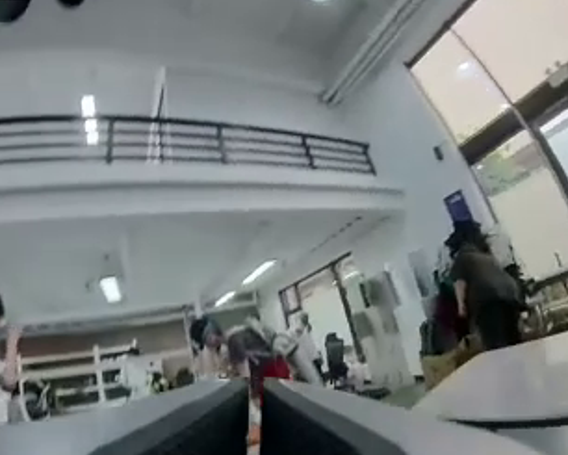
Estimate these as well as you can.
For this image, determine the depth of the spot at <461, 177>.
3.60 metres
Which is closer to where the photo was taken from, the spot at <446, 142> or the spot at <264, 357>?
the spot at <264, 357>
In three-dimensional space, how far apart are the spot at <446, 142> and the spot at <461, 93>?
0.83 metres
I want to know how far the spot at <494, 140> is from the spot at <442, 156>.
0.76 metres
